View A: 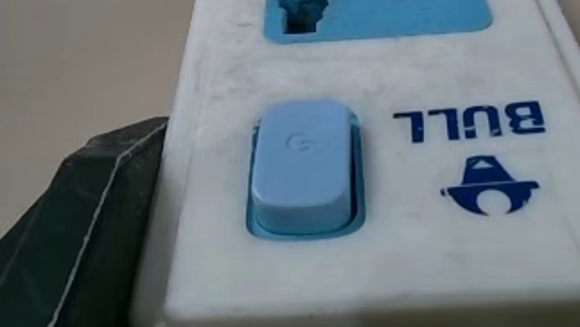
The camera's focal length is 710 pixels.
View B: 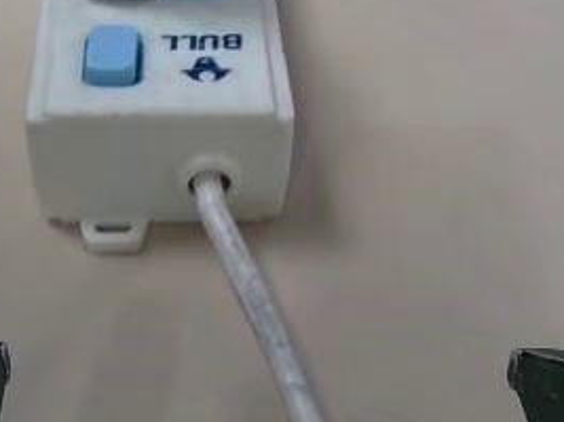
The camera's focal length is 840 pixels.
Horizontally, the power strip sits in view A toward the right.
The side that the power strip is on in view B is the left.
